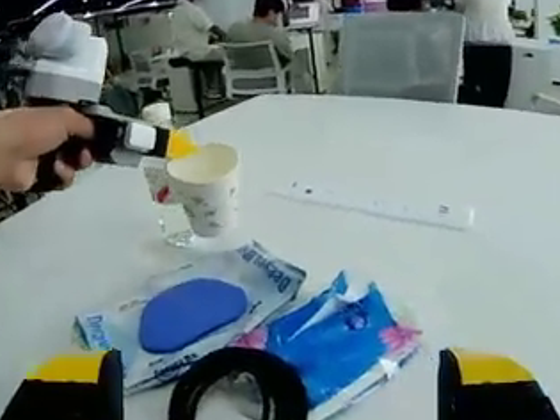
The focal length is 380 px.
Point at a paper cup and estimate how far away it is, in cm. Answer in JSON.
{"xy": [201, 178], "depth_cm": 37.6}
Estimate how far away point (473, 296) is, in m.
0.326
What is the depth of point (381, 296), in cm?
30.5
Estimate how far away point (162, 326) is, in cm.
33.7
